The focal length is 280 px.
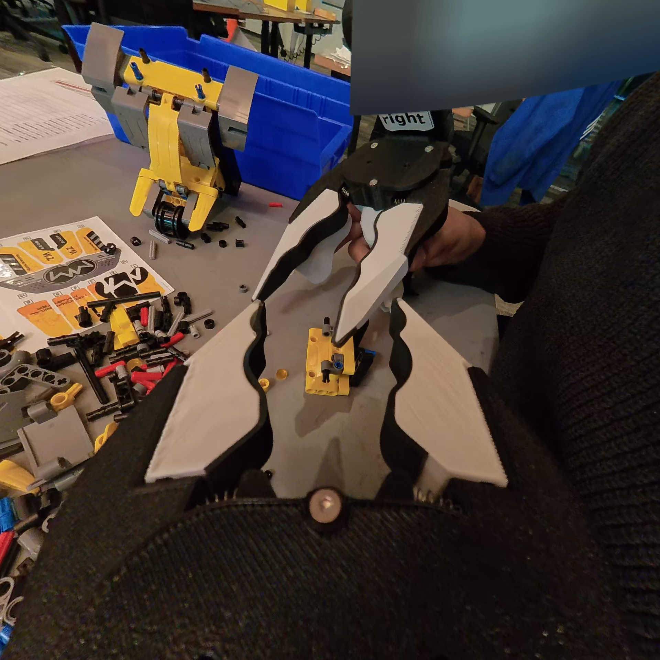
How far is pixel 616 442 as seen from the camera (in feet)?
0.407

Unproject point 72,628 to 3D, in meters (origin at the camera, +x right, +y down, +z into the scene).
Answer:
(-0.038, 0.043, 0.040)

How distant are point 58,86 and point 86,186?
30.7 cm

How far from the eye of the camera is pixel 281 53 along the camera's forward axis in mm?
3938

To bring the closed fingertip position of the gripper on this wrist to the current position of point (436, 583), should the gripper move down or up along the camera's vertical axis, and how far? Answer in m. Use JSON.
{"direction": "down", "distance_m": 0.054}

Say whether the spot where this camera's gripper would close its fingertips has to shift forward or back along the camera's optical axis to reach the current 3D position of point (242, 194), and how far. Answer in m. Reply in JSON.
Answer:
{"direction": "forward", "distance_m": 0.199}

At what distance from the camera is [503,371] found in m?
0.233

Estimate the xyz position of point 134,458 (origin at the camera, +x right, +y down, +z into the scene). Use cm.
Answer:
(-4.5, 3.0, 6.4)

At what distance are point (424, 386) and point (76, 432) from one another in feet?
0.603

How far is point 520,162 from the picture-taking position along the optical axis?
138.8 cm

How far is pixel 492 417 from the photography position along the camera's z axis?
0.074 meters

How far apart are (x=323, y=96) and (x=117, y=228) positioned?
1.238 feet

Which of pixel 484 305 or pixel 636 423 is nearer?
pixel 636 423

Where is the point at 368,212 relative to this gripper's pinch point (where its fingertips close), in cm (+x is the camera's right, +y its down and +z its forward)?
(2.9, -7.6, 6.0)

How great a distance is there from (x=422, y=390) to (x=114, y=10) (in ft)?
7.101

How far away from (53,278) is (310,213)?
0.672 ft

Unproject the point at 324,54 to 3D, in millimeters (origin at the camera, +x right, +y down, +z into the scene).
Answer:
(-26, -1258, 1266)

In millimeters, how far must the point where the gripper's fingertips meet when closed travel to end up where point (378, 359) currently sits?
99

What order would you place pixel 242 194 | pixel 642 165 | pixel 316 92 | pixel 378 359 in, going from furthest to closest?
pixel 316 92
pixel 242 194
pixel 378 359
pixel 642 165

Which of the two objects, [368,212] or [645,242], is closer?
[645,242]

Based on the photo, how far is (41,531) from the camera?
4.91 inches

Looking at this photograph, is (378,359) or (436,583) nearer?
(436,583)

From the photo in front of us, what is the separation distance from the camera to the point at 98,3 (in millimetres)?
1240

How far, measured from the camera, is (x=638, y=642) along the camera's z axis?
0.320ft

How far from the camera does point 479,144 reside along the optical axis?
1.659 meters

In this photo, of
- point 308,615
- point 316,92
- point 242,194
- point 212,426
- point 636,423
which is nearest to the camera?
point 308,615

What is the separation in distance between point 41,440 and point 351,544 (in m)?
0.185
